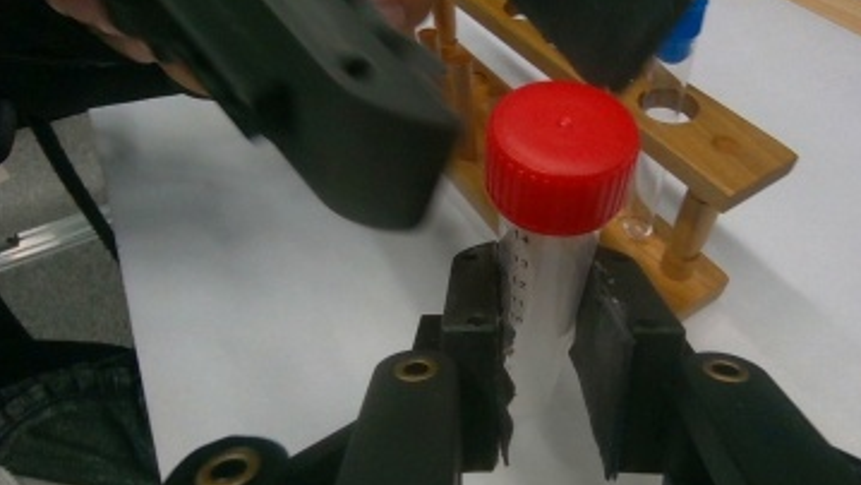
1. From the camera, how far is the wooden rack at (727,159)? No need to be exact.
18 cm
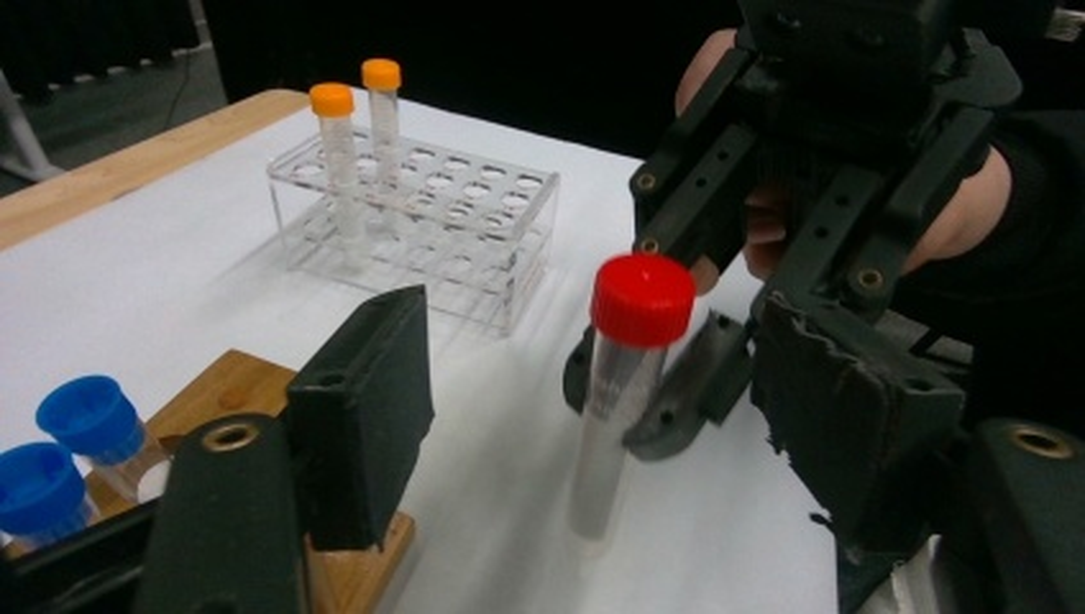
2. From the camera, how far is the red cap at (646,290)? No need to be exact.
11 cm
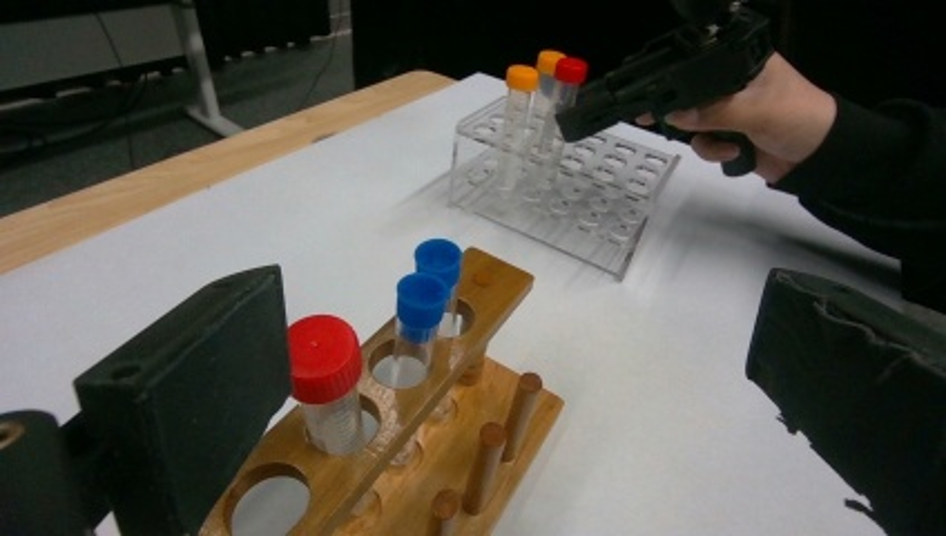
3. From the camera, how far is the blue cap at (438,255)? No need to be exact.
17 cm
